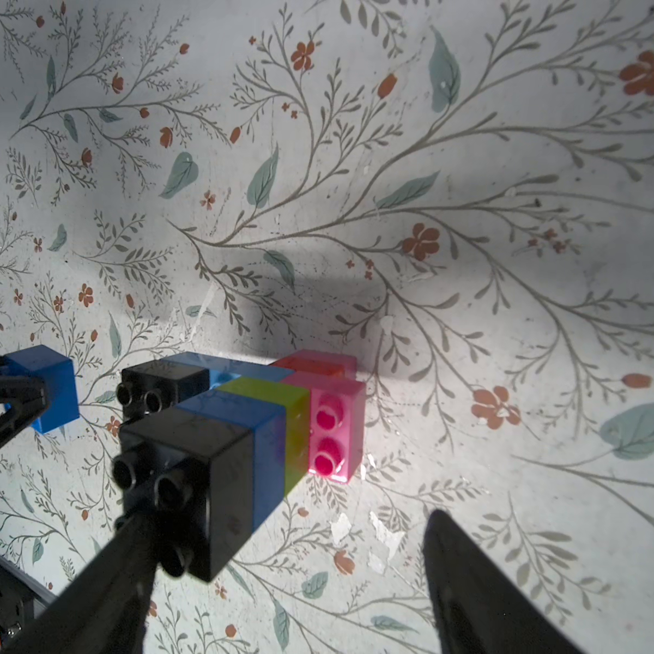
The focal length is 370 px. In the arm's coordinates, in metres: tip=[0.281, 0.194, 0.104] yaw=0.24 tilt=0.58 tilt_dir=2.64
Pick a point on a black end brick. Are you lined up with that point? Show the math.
Black end brick: pixel (207, 476)
Spot straight below the gripper: (351, 458)
Gap right in the picture ≈ -0.017 m
Gap up in the picture ≈ 0.016 m (measured parallel to the ground, though from here the point appears below the landing spot)
Picture right, in the arm's axes = (cos(yaw), sin(yaw)) = (cos(0.24), sin(0.24)) = (0.971, 0.238)
Picture up, in the arm's axes = (-sin(yaw), cos(yaw)) = (-0.238, 0.971)
Move = gap right · picture right + gap up · picture up = -0.017 · (0.971, 0.238) + 0.016 · (-0.238, 0.971) = (-0.020, 0.011) m
New position = tip + move = (0.281, 0.194) + (-0.020, 0.011) = (0.261, 0.205) m
Distance to move = √((-0.020)² + 0.011²) = 0.023 m
Lined up (within 0.02 m)? 0.023 ≥ 0.02, so no
